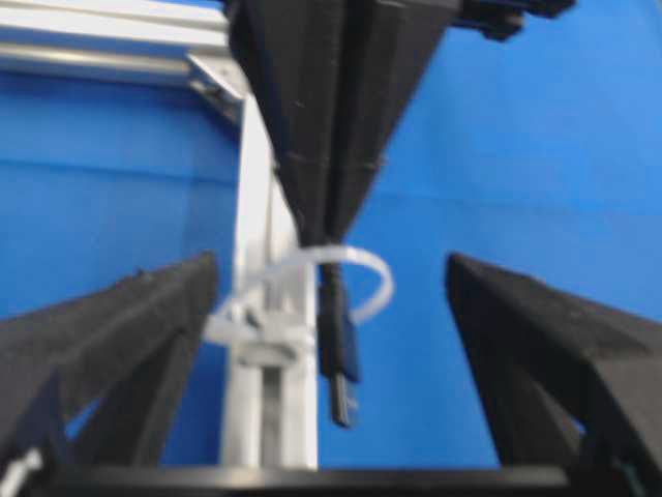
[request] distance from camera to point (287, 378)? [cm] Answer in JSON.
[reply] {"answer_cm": 22.4}
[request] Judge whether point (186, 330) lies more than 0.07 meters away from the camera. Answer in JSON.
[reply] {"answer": true}
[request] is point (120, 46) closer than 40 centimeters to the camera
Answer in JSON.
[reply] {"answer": true}
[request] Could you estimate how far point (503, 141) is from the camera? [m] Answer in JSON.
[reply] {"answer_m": 0.349}
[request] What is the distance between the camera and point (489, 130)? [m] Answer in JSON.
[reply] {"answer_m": 0.352}
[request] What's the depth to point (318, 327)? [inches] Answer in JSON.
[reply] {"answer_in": 7.1}
